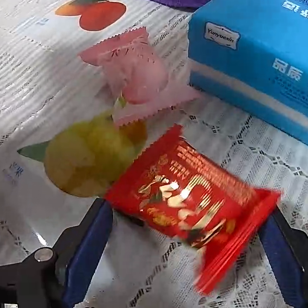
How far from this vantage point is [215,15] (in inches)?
4.58

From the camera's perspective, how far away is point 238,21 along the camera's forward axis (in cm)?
11.2

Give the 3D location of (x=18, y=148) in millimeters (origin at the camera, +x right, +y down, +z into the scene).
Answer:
(-87, -2, 150)

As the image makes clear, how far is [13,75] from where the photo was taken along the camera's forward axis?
189mm

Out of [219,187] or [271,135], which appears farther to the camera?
[271,135]

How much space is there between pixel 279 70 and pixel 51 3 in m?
0.26

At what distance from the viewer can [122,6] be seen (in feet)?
0.73

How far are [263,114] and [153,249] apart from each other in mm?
98

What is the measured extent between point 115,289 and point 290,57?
0.443 feet

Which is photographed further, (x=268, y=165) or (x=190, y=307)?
(x=268, y=165)

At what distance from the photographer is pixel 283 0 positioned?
0.384 feet

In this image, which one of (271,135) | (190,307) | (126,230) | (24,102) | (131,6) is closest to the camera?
(190,307)

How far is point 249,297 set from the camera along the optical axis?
10.2 cm

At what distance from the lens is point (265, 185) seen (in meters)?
0.13

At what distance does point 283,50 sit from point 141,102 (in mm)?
86

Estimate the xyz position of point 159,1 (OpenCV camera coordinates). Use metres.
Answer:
(0.002, -0.145, 0.218)

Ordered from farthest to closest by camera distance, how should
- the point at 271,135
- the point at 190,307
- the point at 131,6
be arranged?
the point at 131,6 > the point at 271,135 > the point at 190,307

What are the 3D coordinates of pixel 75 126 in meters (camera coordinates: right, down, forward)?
(-0.050, -0.016, 0.157)

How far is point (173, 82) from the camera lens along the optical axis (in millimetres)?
168

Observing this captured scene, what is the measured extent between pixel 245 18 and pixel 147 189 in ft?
0.32

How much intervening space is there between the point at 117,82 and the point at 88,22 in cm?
10.6

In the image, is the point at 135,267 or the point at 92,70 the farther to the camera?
the point at 92,70

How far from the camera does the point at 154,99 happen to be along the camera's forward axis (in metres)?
0.15
